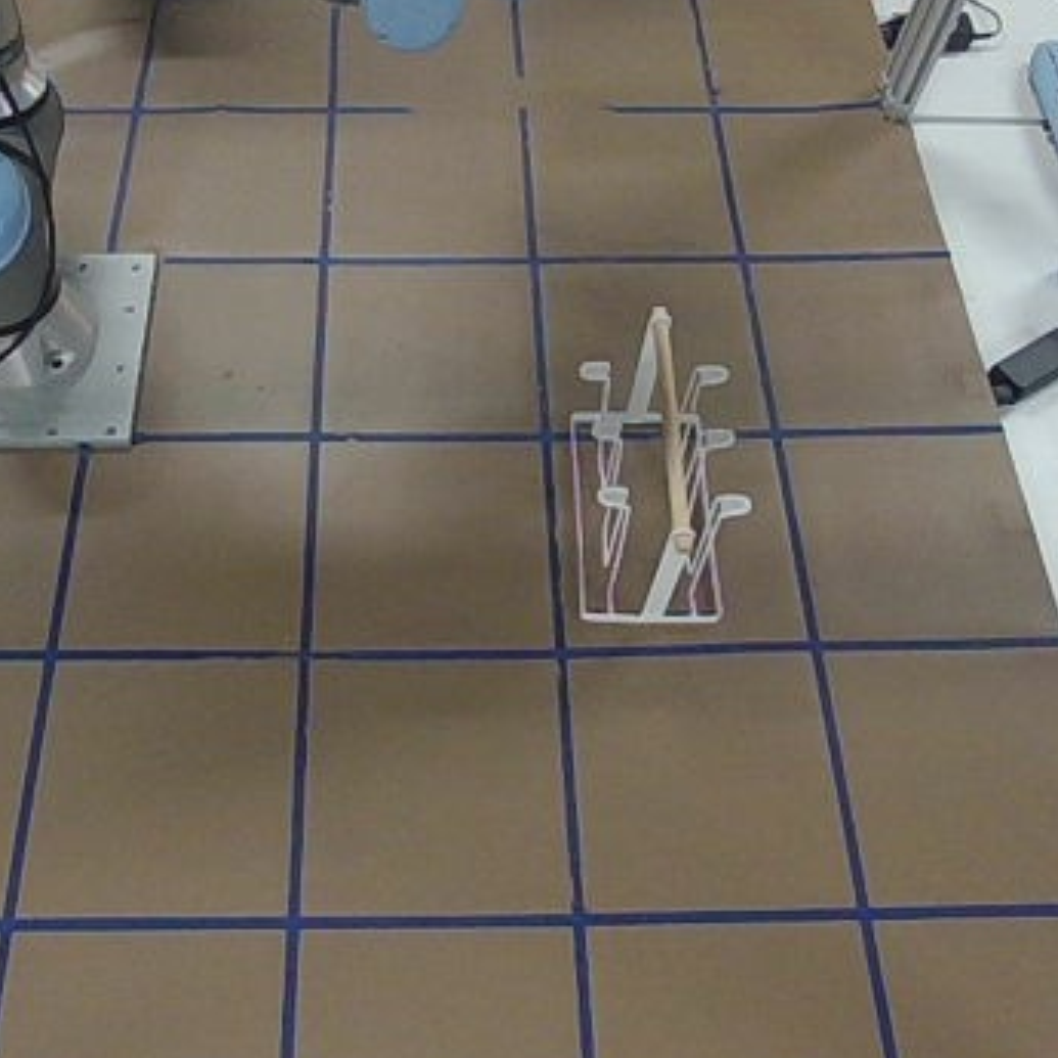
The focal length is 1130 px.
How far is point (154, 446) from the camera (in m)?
1.181
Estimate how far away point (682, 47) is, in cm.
147.2
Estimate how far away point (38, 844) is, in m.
0.979
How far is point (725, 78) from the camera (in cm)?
144.3
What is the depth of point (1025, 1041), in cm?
89.5
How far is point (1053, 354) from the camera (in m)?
1.294
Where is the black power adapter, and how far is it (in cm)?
(1007, 378), 127.4 cm
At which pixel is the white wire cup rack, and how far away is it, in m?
(648, 513), 1.132 m
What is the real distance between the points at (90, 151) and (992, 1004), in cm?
129.6
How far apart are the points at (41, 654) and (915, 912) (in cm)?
80.8
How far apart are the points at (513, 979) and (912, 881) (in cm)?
35.0
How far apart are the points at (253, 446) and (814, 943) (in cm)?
70.2
